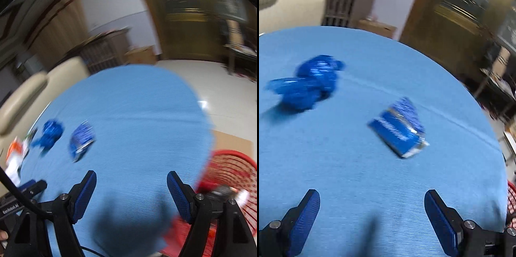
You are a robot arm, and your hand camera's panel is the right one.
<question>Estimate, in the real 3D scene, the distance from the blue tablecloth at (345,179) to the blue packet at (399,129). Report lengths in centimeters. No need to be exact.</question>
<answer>10 centimeters</answer>
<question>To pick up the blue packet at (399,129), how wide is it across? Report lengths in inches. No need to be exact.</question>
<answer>3 inches</answer>
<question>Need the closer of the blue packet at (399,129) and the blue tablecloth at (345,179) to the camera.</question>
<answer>the blue tablecloth</answer>
